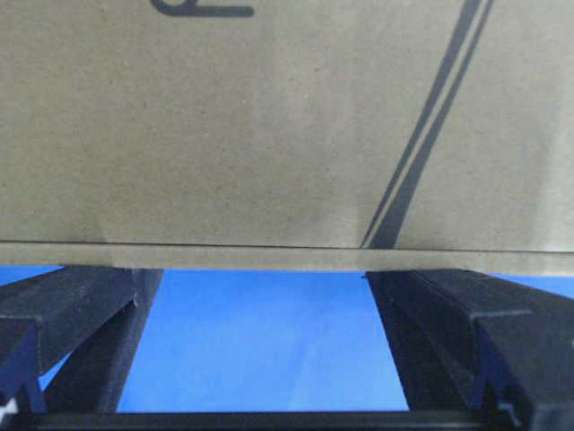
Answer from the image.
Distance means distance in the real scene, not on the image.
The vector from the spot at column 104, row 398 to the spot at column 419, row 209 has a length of 7.9 cm.
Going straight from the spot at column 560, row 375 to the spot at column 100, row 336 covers 9.8 cm.
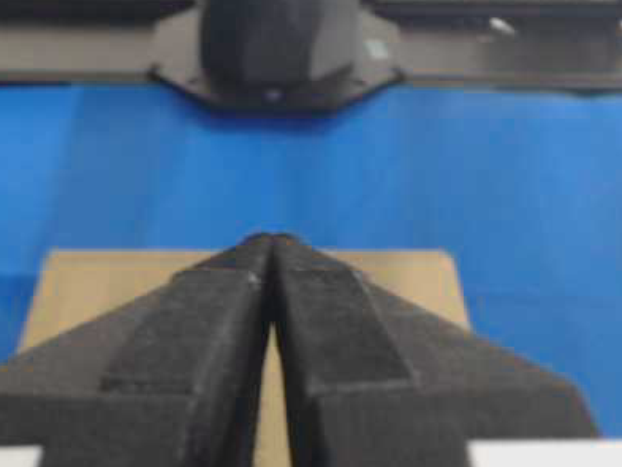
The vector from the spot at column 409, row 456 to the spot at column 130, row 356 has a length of 3.3 cm.
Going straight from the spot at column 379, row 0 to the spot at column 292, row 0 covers 25.8 cm.
